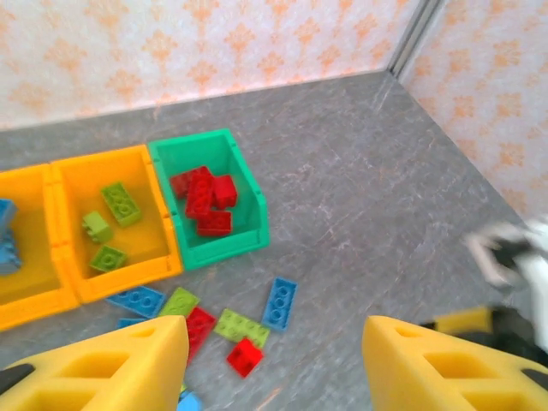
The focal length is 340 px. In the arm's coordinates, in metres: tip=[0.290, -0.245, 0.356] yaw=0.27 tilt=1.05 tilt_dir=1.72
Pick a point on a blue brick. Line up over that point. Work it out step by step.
Blue brick: pixel (278, 307)
Spot straight below the gripper: (215, 402)
Offset right in the picture ≈ 0.070 m
Offset up in the picture ≈ 0.106 m
Picture right, in the arm's axes = (cos(yaw), sin(yaw)) = (cos(0.27), sin(0.27)) = (0.964, 0.267)
Picture up, in the arm's axes = (-sin(yaw), cos(yaw)) = (-0.267, 0.964)
Move = offset right × picture right + offset up × picture up = 0.070 × (0.964, 0.267) + 0.106 × (-0.267, 0.964) = (0.039, 0.121) m
Target = tip + move = (0.290, -0.245) + (0.039, 0.121) = (0.329, -0.124) m
Length of the move = √(0.039² + 0.121²) = 0.127 m
Lined up before the move (within 0.02 m)? 0.127 ≥ 0.02, so no
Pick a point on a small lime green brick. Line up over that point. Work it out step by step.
Small lime green brick: pixel (109, 259)
Spot straight below the gripper: (215, 402)
Offset right in the picture ≈ -0.150 m
Offset up in the picture ≈ 0.157 m
Picture right, in the arm's axes = (cos(yaw), sin(yaw)) = (cos(0.27), sin(0.27)) = (0.964, 0.267)
Picture up, in the arm's axes = (-sin(yaw), cos(yaw)) = (-0.267, 0.964)
Move = offset right × picture right + offset up × picture up = -0.150 × (0.964, 0.267) + 0.157 × (-0.267, 0.964) = (-0.187, 0.111) m
Target = tip + move = (0.290, -0.245) + (-0.187, 0.111) = (0.103, -0.134) m
Length of the move = √((-0.187)² + 0.111²) = 0.217 m
Lined up before the move (within 0.02 m)? 0.217 ≥ 0.02, so no
